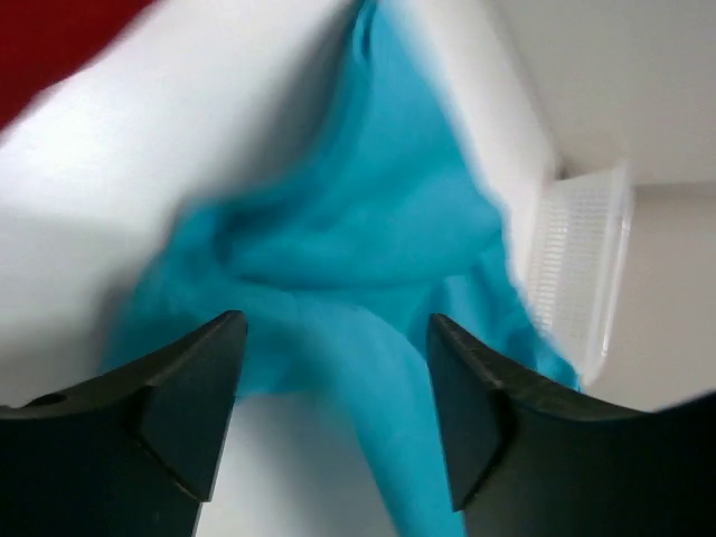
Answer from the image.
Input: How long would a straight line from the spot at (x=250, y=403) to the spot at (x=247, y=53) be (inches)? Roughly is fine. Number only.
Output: 7
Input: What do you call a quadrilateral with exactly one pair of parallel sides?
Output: A trapezoid (or trapezium)
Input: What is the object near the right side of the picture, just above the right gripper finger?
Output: A white plastic basket
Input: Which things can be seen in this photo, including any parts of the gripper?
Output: Teal cloth, white basket, something red, white surface, two dark gripper fingers
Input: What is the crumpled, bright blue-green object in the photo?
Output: A piece of cloth
